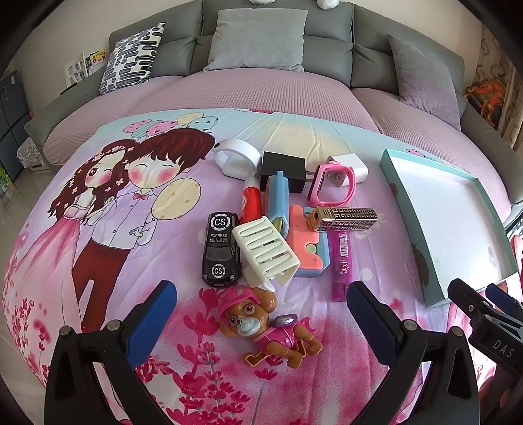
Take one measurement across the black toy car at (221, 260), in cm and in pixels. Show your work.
True size ≈ 6.7 cm
Endpoints: (221, 212), (221, 287)
Size in pixels = 287 - 212 = 75 px
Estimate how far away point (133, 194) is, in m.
0.230
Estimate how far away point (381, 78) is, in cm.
60.0
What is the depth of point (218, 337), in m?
0.140
